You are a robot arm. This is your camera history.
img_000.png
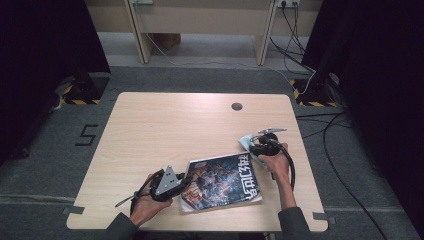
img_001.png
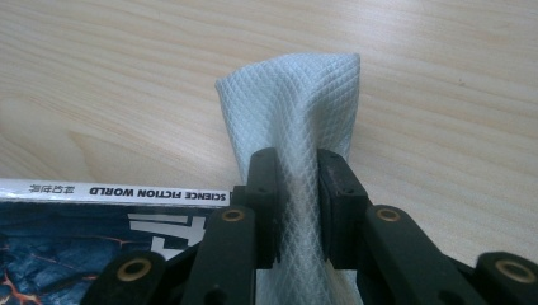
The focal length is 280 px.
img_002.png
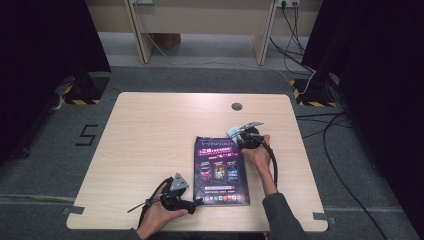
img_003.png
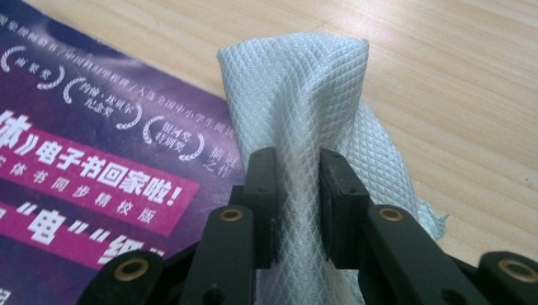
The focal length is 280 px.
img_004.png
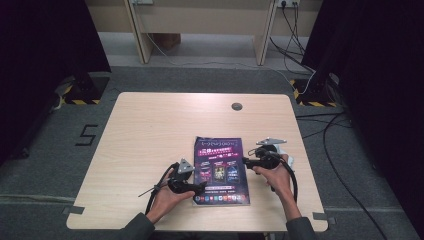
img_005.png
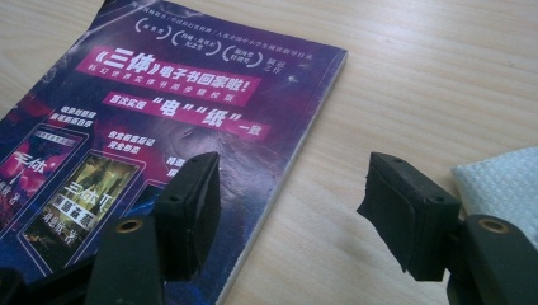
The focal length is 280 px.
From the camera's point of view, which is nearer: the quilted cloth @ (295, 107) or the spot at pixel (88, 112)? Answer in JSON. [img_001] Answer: {"result": "quilted cloth @ (295, 107)"}
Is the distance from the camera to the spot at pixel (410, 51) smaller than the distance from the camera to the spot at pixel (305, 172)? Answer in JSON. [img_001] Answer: {"result": false}
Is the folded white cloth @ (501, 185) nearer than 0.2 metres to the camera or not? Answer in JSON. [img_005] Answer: {"result": true}
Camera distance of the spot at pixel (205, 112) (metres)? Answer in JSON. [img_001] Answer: {"result_m": 0.168}
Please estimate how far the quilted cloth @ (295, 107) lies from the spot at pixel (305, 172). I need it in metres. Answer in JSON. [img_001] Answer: {"result_m": 0.024}
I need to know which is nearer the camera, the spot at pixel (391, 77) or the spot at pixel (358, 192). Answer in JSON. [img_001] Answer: {"result": "spot at pixel (358, 192)"}
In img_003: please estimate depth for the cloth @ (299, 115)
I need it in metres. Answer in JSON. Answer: {"result_m": 0.085}
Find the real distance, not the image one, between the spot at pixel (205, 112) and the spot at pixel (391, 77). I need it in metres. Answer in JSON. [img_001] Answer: {"result_m": 0.112}
